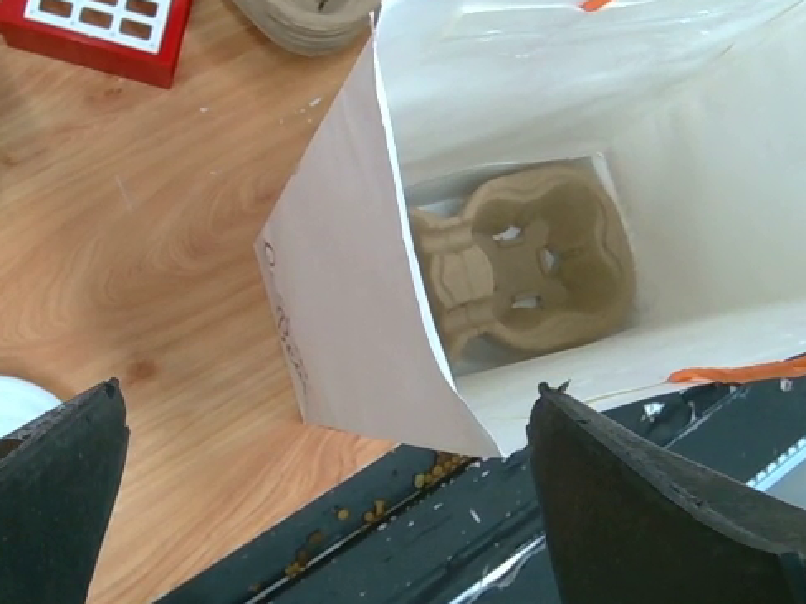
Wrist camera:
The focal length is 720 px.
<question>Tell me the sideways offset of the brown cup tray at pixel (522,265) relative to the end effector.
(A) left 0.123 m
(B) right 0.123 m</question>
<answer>B</answer>
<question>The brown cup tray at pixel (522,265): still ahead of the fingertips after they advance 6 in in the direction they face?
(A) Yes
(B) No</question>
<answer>A</answer>
